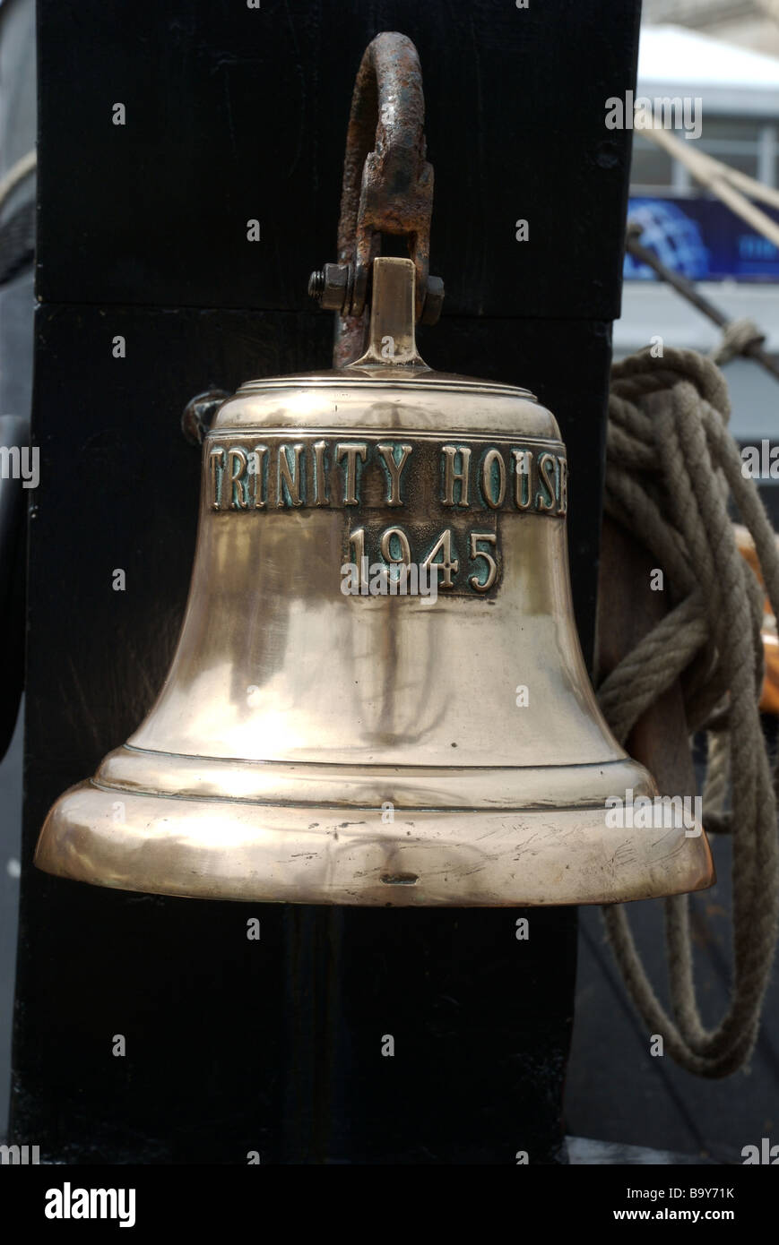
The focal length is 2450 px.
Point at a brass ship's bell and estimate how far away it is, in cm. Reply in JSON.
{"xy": [360, 657], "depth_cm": 112.6}
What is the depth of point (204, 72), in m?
1.35
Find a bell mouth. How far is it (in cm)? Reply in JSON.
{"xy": [374, 839], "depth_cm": 105.2}
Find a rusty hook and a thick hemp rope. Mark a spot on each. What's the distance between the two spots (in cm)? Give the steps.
Rusty hook: at (382, 191), depth ≈ 110.3 cm
Thick hemp rope: at (714, 677), depth ≈ 147.0 cm
Difference in the image plane ≈ 30.2 cm
Depth difference = 147.0 − 110.3 = 36.7 cm
Distance = √(difference in the image plane² + depth difference²) = √(30.2² + 36.7²) = 47.5 cm
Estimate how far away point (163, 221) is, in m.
1.35
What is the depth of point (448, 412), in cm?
112.6
